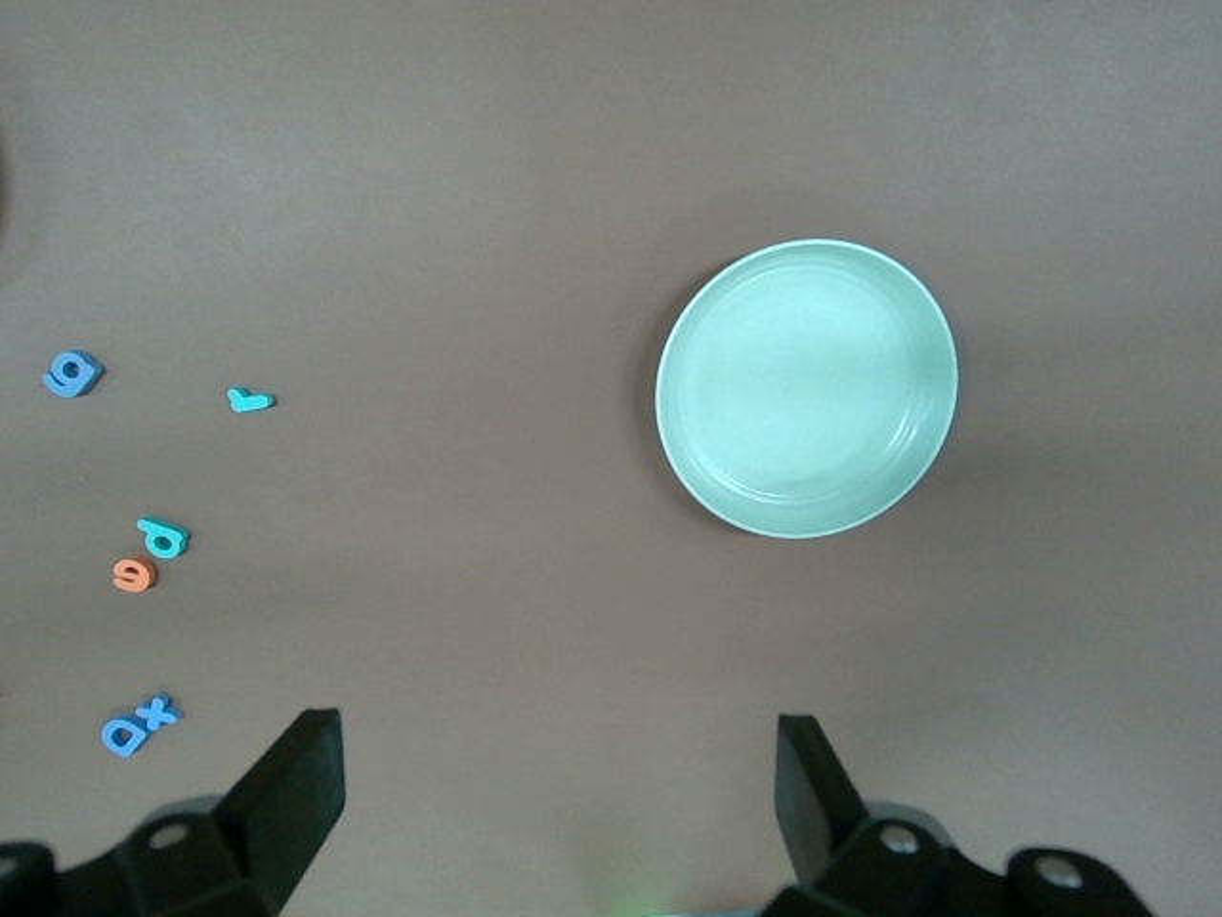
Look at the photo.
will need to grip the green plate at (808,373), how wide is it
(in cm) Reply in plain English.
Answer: To fit around the green plate at (808,373), the fingers should spread 19.6 centimetres.
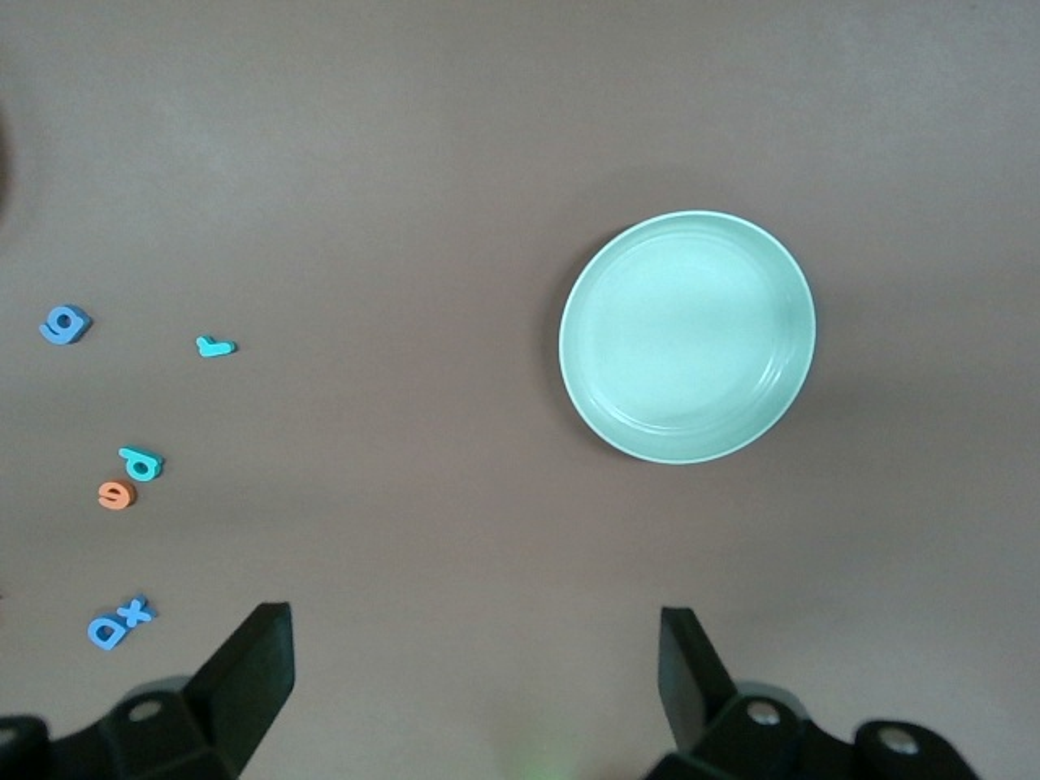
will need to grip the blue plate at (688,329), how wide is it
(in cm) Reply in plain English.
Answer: To fit around the blue plate at (688,329), the fingers should spread 19.7 centimetres.
